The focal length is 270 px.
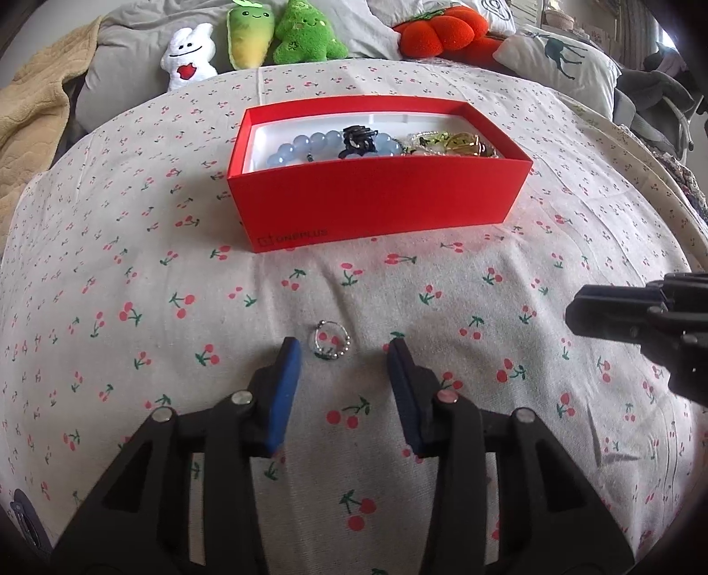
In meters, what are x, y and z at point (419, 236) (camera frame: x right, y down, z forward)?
(0.047, -0.026, 0.161)

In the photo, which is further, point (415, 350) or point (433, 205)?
point (433, 205)

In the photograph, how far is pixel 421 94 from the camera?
0.308 meters

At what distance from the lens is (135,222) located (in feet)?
0.558

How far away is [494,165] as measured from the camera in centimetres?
12.8

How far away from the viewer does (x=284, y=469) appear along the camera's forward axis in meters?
0.084

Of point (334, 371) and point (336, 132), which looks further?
point (336, 132)

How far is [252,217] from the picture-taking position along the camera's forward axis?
0.135m

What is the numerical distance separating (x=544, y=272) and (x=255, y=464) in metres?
0.186

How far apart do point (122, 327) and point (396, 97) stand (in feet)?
0.787

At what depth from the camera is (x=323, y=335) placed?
0.399 feet

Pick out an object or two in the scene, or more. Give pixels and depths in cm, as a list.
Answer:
- cherry-print bed (133,274): 13.6 cm

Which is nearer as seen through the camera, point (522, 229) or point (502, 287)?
point (502, 287)

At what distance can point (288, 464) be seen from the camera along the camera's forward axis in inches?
3.38

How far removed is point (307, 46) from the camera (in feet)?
1.327

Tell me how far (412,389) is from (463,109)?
0.217 m

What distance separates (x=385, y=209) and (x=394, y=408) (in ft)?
0.335

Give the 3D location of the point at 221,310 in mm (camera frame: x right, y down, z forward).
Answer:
(-60, 16, 125)
